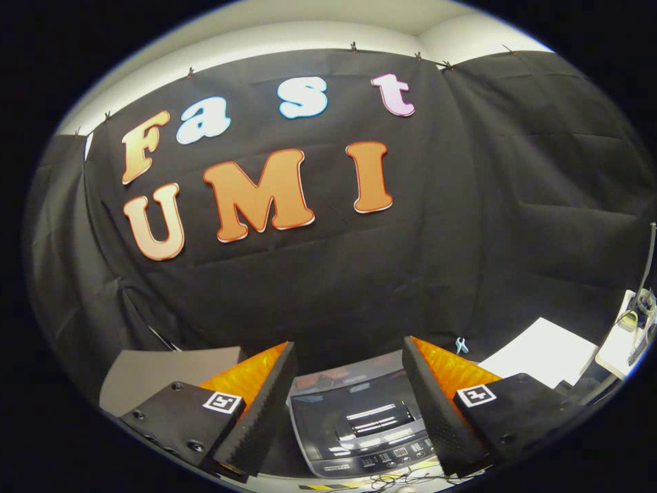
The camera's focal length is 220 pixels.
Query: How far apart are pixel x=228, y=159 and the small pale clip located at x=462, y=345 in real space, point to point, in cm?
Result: About 158.7 centimeters.
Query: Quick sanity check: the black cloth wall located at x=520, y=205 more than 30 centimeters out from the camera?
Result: Yes.
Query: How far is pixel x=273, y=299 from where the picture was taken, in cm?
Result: About 88.4 centimeters.
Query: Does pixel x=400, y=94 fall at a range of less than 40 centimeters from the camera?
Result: No.
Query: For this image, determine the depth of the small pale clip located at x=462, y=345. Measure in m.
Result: About 1.018 meters.
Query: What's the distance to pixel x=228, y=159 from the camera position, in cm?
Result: About 73.7 centimeters.
